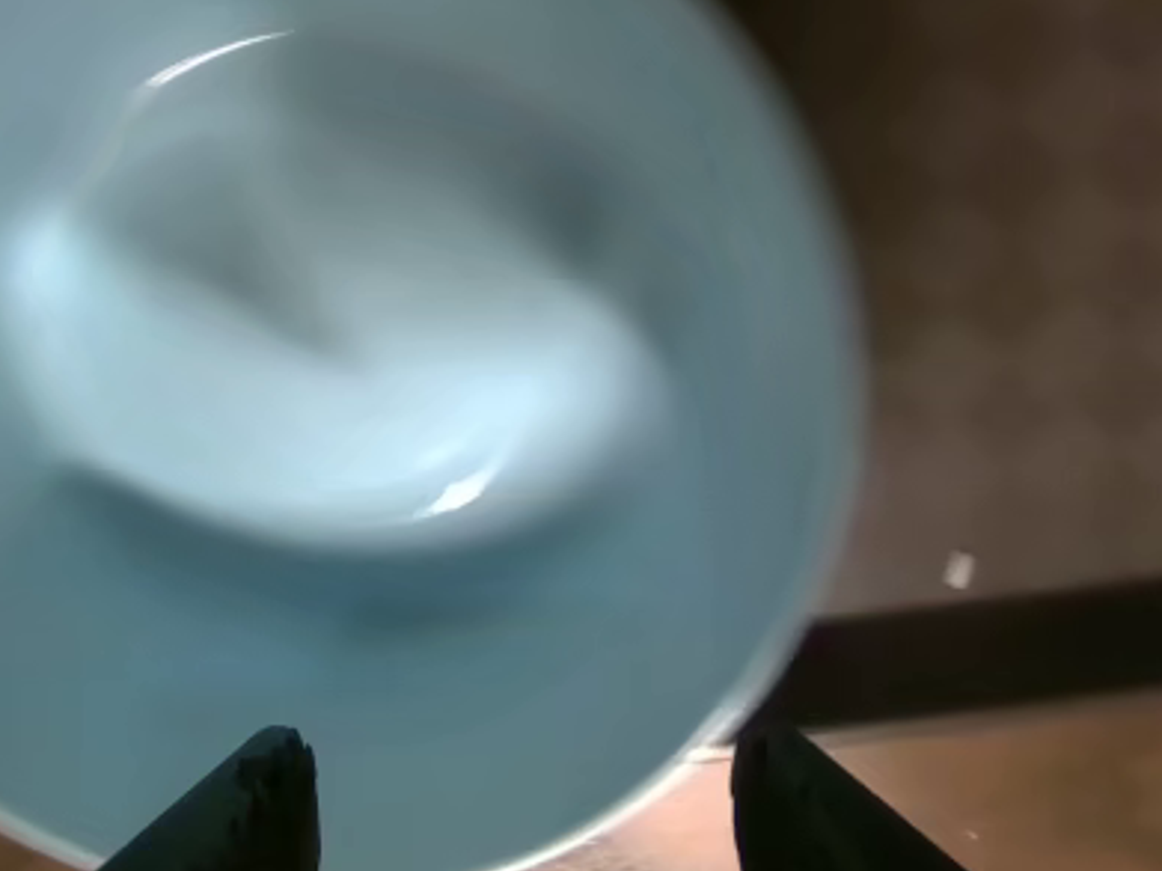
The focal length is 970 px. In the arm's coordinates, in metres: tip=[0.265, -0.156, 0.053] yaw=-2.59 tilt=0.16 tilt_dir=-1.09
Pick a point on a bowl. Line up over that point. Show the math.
Bowl: at (260, 325)
Going straight down, the gripper lands at: (507, 545)
Offset right in the picture ≈ -0.036 m
Offset up in the picture ≈ 0.034 m
Picture right, in the arm's axes = (cos(yaw), sin(yaw)) = (cos(-2.59), sin(-2.59)) = (-0.852, -0.524)
Picture up, in the arm's axes = (-sin(yaw), cos(yaw)) = (0.524, -0.852)
Move = offset right · picture right + offset up · picture up = -0.036 · (-0.852, -0.524) + 0.034 · (0.524, -0.852) = (0.048, -0.010) m
New position = tip + move = (0.265, -0.156) + (0.048, -0.010) = (0.313, -0.166) m
Distance to move = √(0.048² + (-0.010)²) = 0.049 m
Already lined up (within 0.02 m)? 0.049 ≥ 0.02, so no
